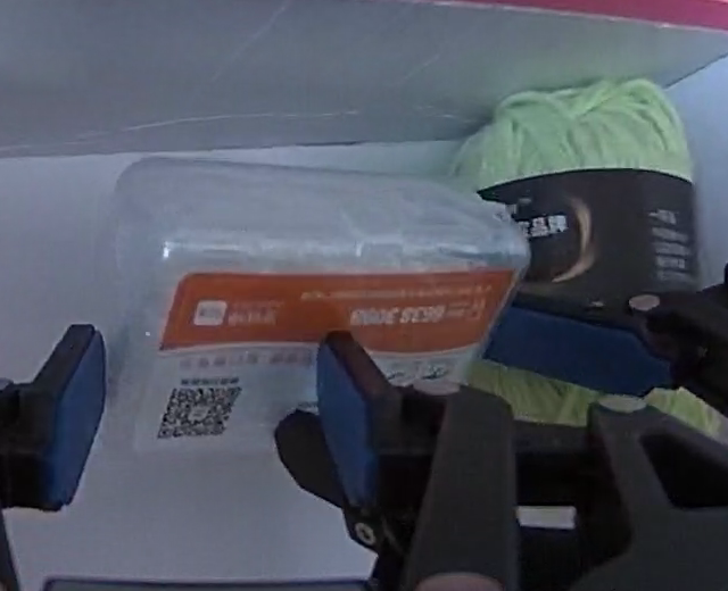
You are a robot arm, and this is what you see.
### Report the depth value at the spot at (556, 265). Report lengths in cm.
About 21cm from the camera.

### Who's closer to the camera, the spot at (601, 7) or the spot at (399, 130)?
the spot at (601, 7)

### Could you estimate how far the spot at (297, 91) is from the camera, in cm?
Maybe 20cm.

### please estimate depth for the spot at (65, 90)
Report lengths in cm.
It's 16cm away.

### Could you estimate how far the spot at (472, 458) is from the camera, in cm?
Depth: 9cm.

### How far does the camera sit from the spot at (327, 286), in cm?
Roughly 15cm from the viewpoint.

